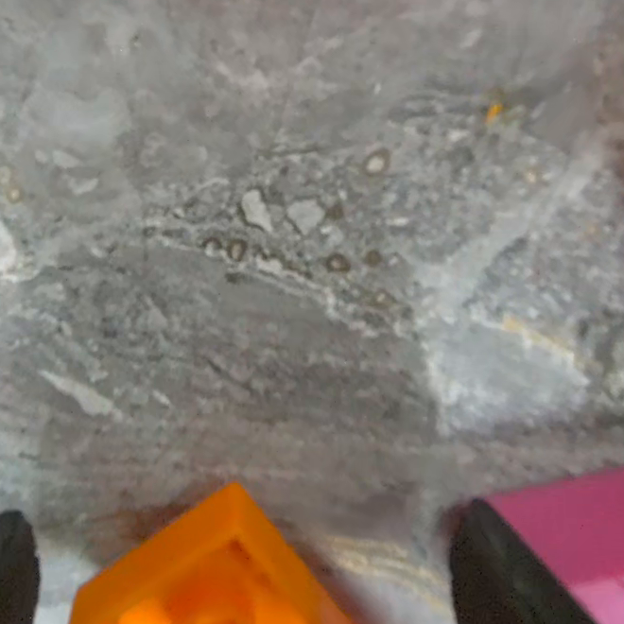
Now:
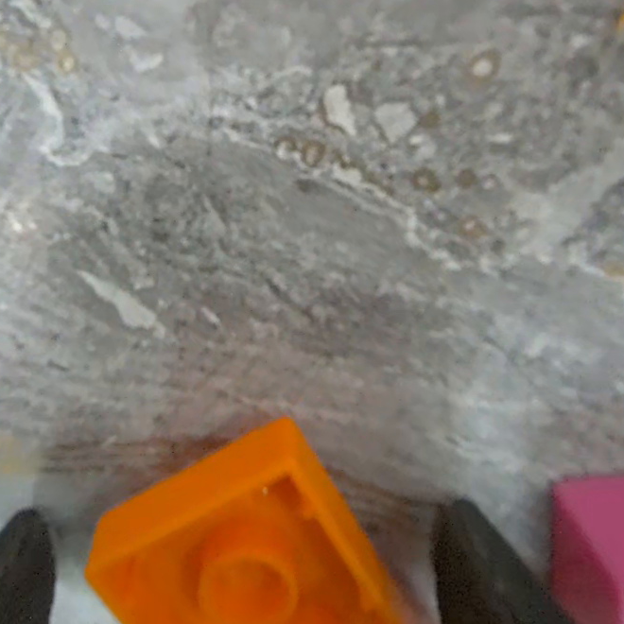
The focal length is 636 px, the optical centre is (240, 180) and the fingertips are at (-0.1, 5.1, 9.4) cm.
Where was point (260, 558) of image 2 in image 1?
[222, 613]
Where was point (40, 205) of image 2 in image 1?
out of view
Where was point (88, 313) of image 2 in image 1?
[51, 406]
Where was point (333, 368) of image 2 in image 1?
[275, 432]
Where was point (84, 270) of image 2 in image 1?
[44, 370]
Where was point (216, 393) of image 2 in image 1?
[173, 465]
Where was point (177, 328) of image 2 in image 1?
[132, 412]
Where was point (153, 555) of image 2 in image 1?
[127, 620]
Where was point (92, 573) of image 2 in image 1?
out of view
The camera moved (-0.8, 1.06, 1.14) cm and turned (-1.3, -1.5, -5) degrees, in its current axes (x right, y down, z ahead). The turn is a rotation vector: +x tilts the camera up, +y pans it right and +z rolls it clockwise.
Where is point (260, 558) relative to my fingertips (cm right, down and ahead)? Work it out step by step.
Same point in image 1: (222, 613)
Lens distortion: small
Corrected for the turn = (222, 613) rotated by (1.3, 1.5, 5) degrees = (202, 589)
Disparity in x = 202 - 260 = -58 px
Pixels from centre = 202 - 240 = -38 px
Depth = (focal length × move right - pixels from centre × move ahead) / disparity = (636 × (-0.8) - (-38) × 1.14) / (-58) = (-508.8 - (-43.32)) / (-58) = -465.48 / (-58) = 8.0 cm
Right of the camera ≈ 0.3 cm
Down from the camera ≈ 4.5 cm
From the fingertips = (right, down, depth) - fingertips = (0.3, 4.5, 8.0) - (-0.1, 5.1, 9.4) = (0.4, -0.6, -1.4) cm
Between the fingers? maybe
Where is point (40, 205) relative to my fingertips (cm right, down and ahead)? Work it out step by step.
Same point in image 1: out of view, so can't triangulate
Estimated depth ≈ 8.4 cm
Right of the camera = (x - centre x) × depth / focal length = (40 - 240) × 8.4 / 636 = -2.6 cm
Down from the camera = (y - centre y) × depth / focal length = (205 - 180) × 8.4 / 636 = 0.3 cm
From the fingertips = (right, down, depth) - fingertips = (-2.6, 0.3, 8.4) - (-0.1, 5.1, 9.4) = (-2.5, -4.8, -1.0) cm
Between the fingers? no
